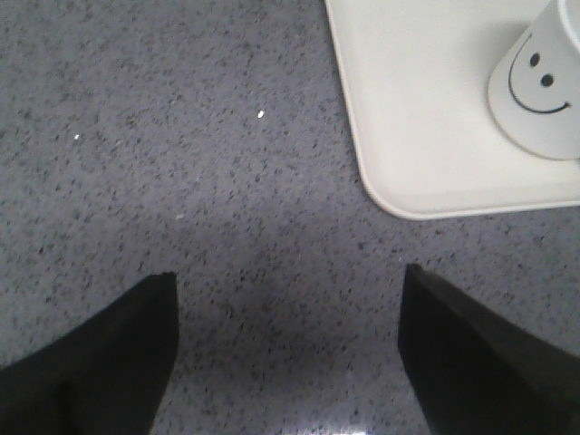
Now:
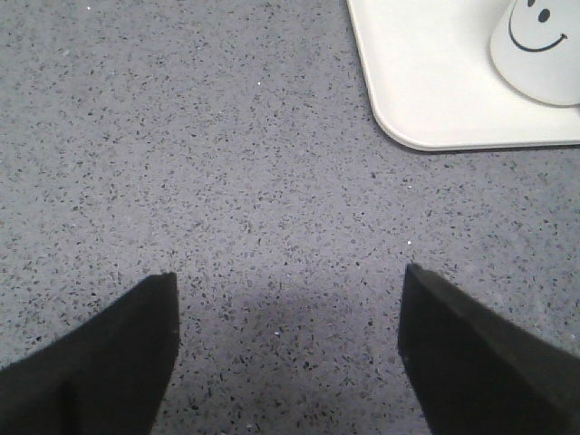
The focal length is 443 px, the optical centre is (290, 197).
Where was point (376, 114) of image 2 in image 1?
[364, 180]
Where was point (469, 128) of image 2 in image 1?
[463, 186]
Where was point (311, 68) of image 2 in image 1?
[295, 122]
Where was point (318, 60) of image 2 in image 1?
[302, 111]
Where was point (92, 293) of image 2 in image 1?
hidden
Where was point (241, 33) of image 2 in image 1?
[220, 81]
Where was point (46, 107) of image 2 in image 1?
[12, 183]
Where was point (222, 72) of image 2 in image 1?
[200, 130]
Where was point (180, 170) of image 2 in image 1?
[157, 251]
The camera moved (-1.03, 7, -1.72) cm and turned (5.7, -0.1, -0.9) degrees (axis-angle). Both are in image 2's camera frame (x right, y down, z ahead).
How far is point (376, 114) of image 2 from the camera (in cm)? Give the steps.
In image 1: (364, 180)
Lens distortion: small
Corrected for the turn = (364, 180) rotated by (-5.7, 0.1, 0.9) degrees = (365, 225)
Disparity in y = 225 - 114 = 111 px
Pixels from centre = 225 - 197 = 28 px
Depth = (focal length · move down - pixels from centre · move ahead) / disparity = (443 · 7 - 28 · (-1.72)) / 111 = (3101 - (-48.16)) / 111 = 3149.16 / 111 = 28.4 cm
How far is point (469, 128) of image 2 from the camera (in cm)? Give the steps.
In image 1: (463, 186)
Lens distortion: small
Corrected for the turn = (463, 186) rotated by (-5.7, 0.1, 0.9) degrees = (464, 233)
Disparity in y = 233 - 128 = 105 px
Pixels from centre = 233 - 197 = 36 px
Depth = (focal length · move down - pixels from centre · move ahead) / disparity = (443 · 7 - 36 · (-1.72)) / 105 = (3101 - (-61.92)) / 105 = 3162.92 / 105 = 30.1 cm
